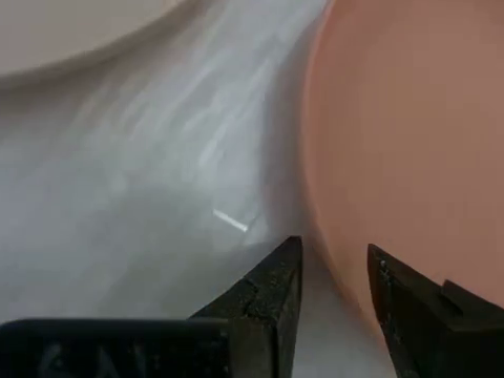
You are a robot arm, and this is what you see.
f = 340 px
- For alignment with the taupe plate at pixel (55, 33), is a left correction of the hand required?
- Yes.
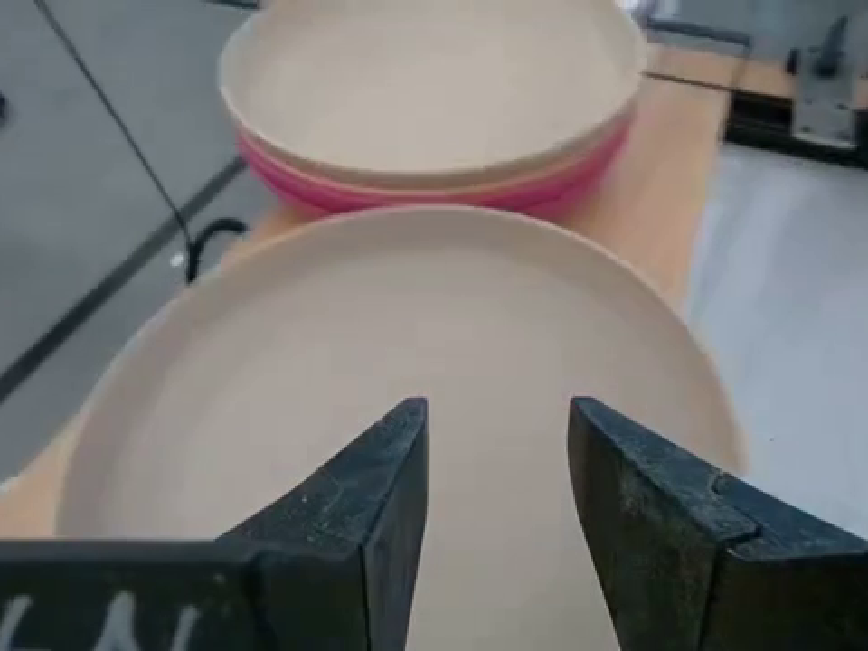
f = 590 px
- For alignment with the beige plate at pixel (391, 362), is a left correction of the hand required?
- Yes.
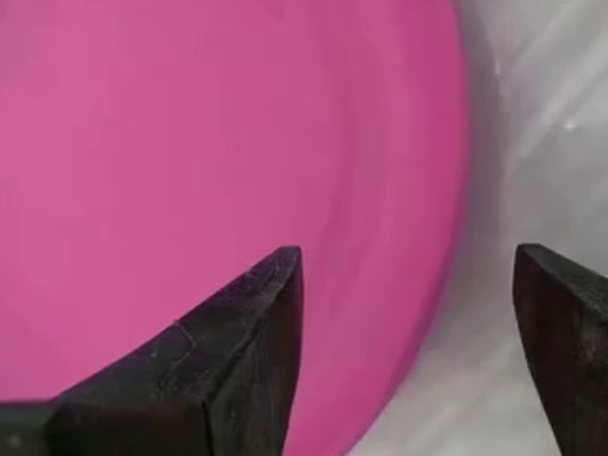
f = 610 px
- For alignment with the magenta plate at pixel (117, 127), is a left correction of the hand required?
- Yes.
